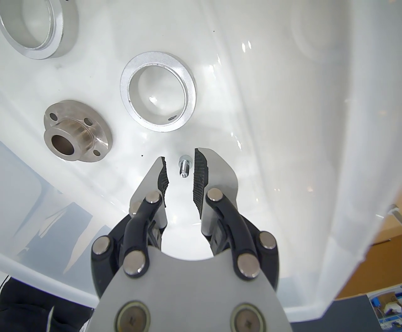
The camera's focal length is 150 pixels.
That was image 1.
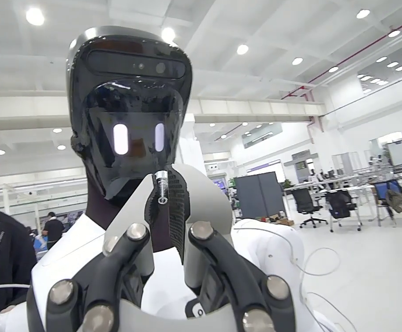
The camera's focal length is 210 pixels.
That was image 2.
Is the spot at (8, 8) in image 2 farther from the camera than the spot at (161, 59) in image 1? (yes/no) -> Yes.
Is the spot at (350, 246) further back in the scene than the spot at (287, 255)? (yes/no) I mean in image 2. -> Yes.
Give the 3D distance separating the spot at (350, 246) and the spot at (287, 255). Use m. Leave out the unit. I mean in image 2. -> 3.315
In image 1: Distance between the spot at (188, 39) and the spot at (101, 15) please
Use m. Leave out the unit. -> 0.053
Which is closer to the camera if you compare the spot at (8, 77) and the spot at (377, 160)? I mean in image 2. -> spot at (8, 77)
